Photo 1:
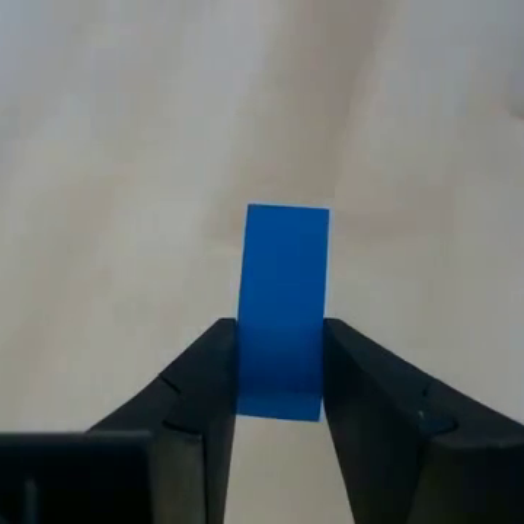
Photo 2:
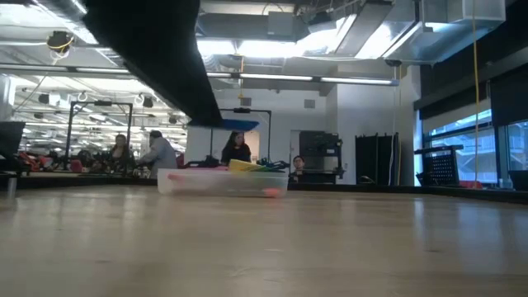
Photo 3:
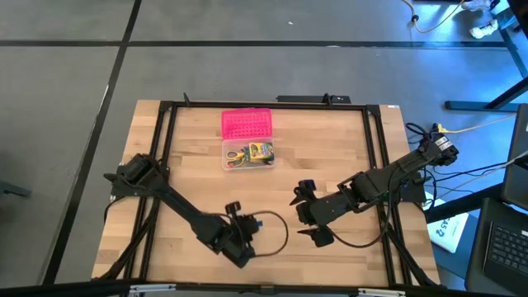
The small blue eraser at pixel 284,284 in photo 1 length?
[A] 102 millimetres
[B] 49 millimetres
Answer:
B
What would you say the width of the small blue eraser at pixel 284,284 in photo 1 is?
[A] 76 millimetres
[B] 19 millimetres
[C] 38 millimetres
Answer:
B
